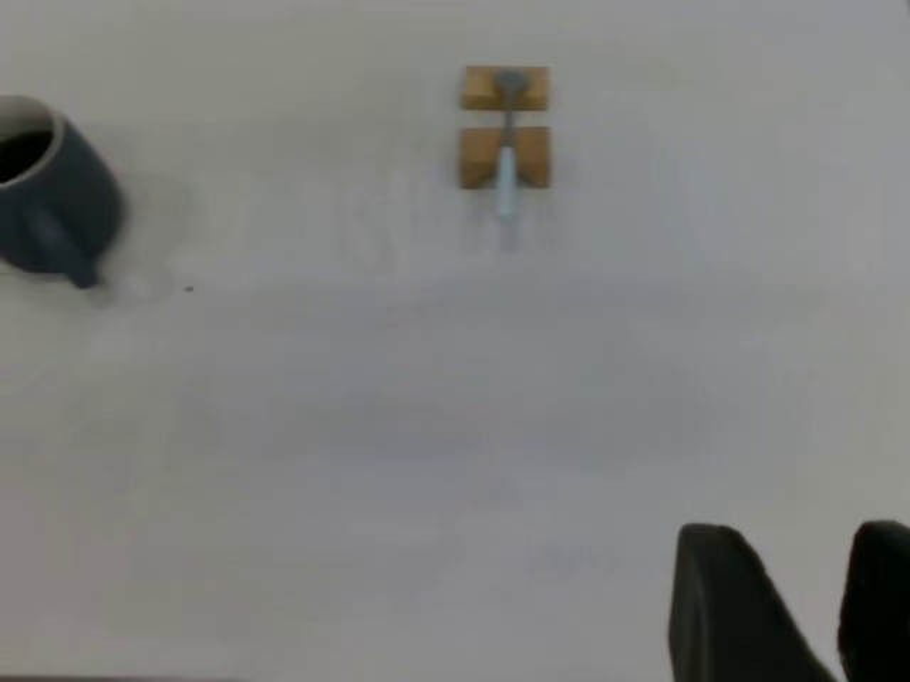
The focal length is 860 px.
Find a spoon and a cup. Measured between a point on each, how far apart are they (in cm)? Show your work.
Spoon: at (504, 161), depth ≈ 56.2 cm
Cup: at (50, 198), depth ≈ 50.0 cm
Offset across the image ≈ 26.6 cm
Depth offset = 56.2 − 50.0 = 6.2 cm
Distance = √(offset across the image² + depth offset²) = √(26.6² + 6.2²) = 27.3 cm
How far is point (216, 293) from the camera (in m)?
0.559
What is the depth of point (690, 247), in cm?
55.5
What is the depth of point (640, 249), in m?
0.557
